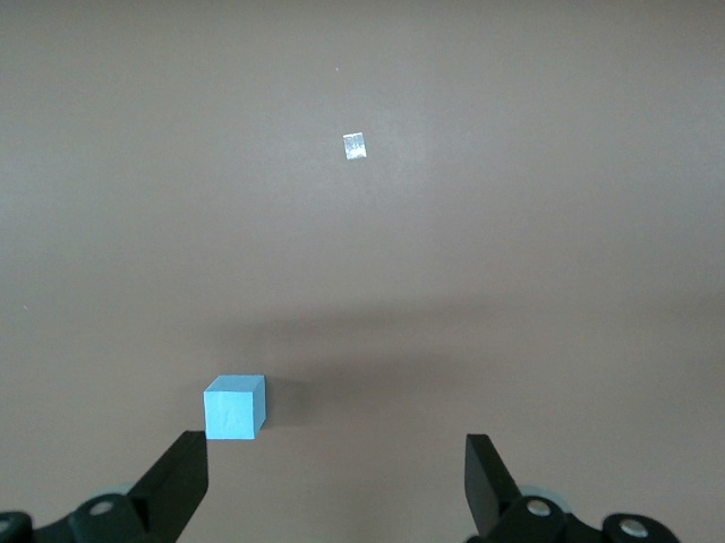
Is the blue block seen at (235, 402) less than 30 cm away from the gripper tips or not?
no
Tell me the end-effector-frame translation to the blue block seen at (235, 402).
left: 14.6 cm, down: 11.9 cm and forward: 34.8 cm
